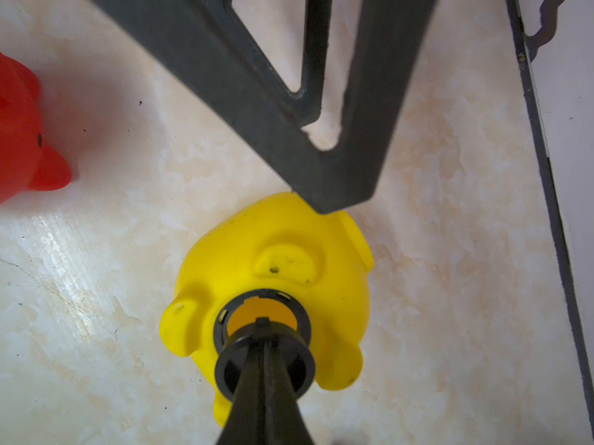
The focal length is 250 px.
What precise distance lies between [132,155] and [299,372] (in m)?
0.178

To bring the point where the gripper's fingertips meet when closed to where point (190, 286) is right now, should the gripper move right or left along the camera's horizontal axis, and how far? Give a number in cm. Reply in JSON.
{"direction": "left", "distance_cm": 3.8}

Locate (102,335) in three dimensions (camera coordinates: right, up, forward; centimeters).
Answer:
(-15.2, -8.2, 17.8)

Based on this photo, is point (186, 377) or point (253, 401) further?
point (186, 377)

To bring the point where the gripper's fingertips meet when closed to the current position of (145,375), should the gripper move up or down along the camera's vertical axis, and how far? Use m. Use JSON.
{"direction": "down", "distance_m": 0.069}

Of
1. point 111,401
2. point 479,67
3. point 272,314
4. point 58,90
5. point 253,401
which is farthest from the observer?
point 479,67

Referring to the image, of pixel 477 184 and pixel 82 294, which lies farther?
pixel 477 184

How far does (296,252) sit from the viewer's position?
0.362 ft

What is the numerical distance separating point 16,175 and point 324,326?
182 millimetres

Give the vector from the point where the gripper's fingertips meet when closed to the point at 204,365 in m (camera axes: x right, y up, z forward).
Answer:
(-0.036, -0.021, 0.029)

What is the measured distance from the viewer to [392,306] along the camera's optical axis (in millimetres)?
257

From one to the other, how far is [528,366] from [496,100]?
27.1 centimetres

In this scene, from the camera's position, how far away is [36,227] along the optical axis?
0.158 meters

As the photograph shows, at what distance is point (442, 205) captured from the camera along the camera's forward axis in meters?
0.264

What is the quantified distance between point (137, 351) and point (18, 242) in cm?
11.4

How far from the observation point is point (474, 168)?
27.2 cm

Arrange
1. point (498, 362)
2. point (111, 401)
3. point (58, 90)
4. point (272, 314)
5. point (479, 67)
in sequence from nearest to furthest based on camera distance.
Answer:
point (272, 314)
point (58, 90)
point (111, 401)
point (479, 67)
point (498, 362)

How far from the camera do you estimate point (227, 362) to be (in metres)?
0.091

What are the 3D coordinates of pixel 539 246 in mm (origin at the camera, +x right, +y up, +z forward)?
(257, -24, 307)

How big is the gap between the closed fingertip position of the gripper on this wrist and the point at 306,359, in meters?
0.015

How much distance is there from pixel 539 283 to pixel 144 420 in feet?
1.352

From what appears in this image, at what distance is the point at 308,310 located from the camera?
12.4 centimetres

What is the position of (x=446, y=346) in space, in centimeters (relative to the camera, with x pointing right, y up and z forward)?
(14.9, -11.7, 28.1)

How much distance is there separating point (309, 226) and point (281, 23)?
16.9 centimetres

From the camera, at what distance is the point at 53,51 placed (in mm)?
151

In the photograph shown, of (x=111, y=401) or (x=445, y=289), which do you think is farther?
(x=445, y=289)

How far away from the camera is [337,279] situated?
5.03 inches
